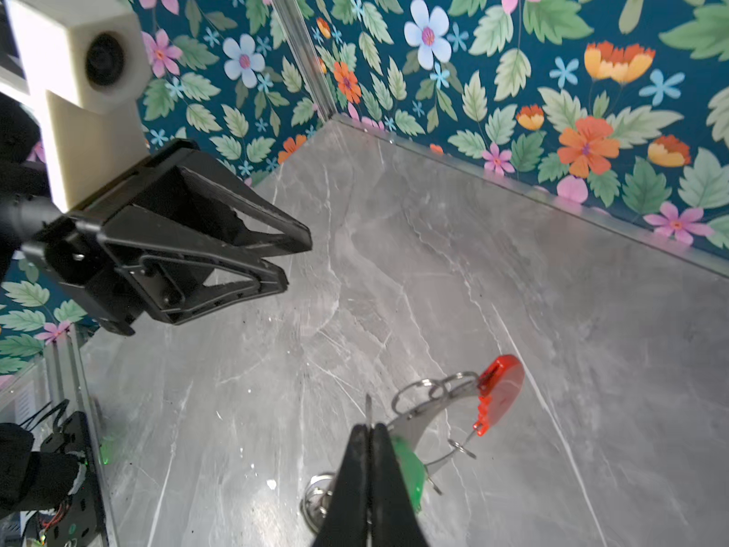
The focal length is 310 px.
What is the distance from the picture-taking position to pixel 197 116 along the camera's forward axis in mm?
625

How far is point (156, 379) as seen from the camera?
514 millimetres

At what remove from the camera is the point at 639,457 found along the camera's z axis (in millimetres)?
290

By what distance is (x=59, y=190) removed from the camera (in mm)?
143

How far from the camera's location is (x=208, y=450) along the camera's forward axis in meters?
0.426

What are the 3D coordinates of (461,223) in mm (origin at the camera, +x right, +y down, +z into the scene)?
(155, -75, 481)

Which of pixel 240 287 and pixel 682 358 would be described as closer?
pixel 240 287

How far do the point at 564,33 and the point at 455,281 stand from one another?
0.964 feet

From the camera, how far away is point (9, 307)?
22.68 inches

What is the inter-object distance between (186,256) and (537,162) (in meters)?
0.491

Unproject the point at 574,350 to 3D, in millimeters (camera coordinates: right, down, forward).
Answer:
(239, 82, 348)

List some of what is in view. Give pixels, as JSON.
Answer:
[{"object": "key", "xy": [411, 469]}]

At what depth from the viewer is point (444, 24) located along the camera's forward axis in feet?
1.367

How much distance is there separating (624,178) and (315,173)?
20.65 inches

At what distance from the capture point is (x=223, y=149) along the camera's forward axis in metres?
0.688

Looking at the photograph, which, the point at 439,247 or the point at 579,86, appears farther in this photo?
the point at 439,247

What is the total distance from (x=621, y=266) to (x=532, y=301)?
0.113m

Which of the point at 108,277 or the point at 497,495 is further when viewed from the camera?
the point at 497,495
